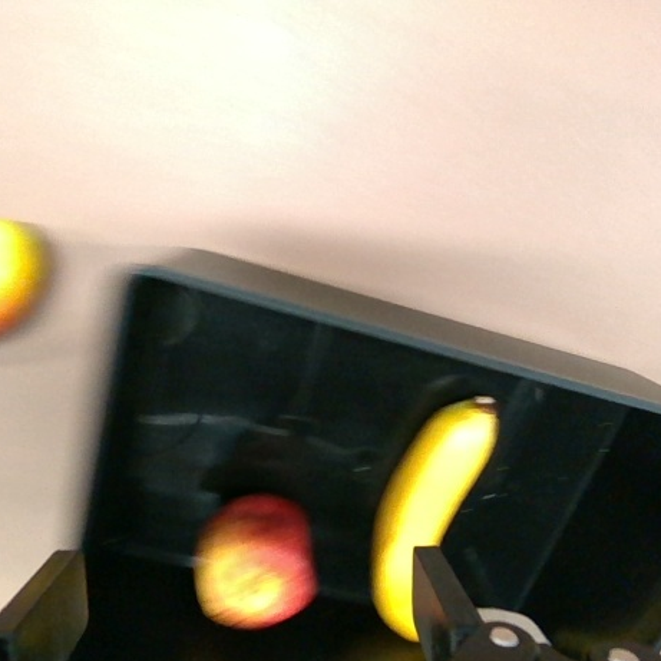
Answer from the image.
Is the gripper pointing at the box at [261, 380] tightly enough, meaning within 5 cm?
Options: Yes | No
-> Yes
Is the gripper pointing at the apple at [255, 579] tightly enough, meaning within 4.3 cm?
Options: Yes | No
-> No
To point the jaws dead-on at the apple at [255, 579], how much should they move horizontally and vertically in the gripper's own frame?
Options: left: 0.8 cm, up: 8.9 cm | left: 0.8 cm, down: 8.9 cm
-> left: 0.8 cm, down: 8.9 cm
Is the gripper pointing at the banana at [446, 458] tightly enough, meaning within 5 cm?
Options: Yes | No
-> No
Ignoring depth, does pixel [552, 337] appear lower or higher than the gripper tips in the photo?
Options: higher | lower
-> higher
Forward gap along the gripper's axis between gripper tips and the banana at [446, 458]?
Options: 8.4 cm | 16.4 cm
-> 16.4 cm
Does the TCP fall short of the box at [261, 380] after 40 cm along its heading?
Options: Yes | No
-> No
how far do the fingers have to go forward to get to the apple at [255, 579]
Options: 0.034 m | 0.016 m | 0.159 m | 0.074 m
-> 0.159 m
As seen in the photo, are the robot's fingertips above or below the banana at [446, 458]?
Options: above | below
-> below
